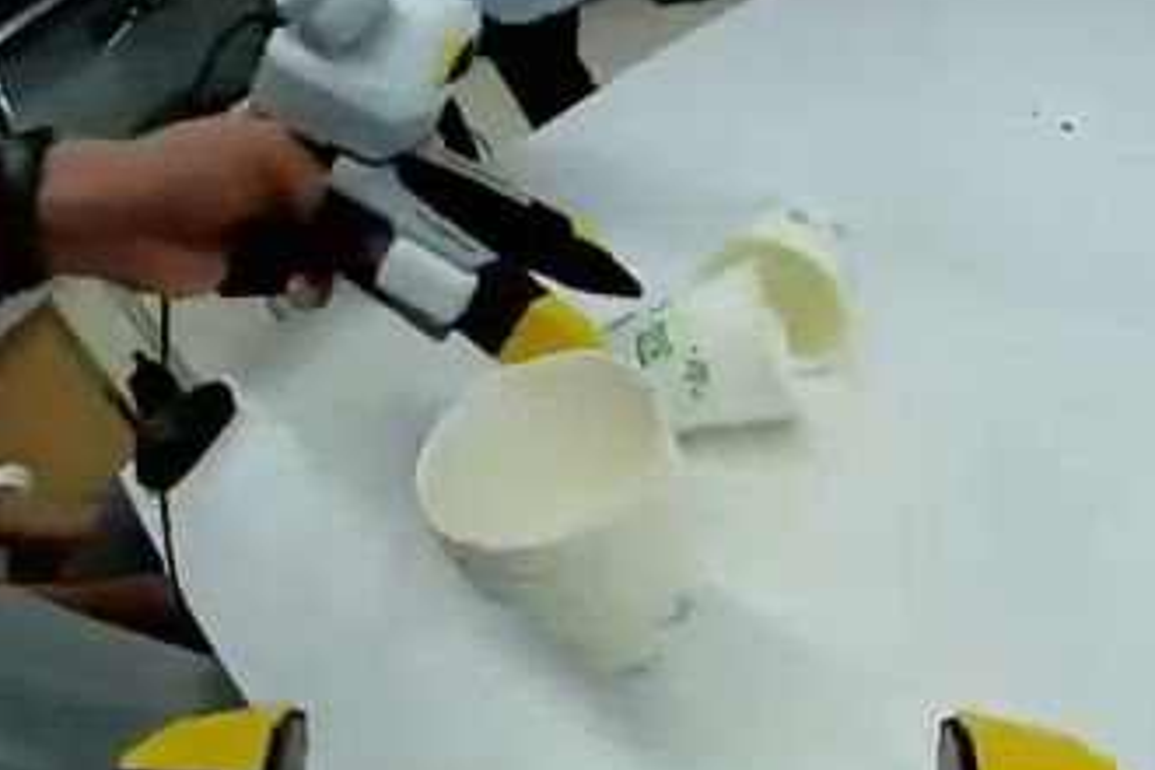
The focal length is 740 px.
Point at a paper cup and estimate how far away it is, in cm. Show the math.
Position in the image: (708, 344)
Opposite edges: (680, 298), (737, 422)
Size in the image = sqrt((737 - 680)^2 + (422 - 298)^2) = 136 px
Real size: about 5.8 cm
Depth = focal length * real size / size in the image = 740 * 5.8 / 136 = 31.6 cm
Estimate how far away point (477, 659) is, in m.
0.278
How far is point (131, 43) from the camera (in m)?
4.389
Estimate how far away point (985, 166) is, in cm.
44.4
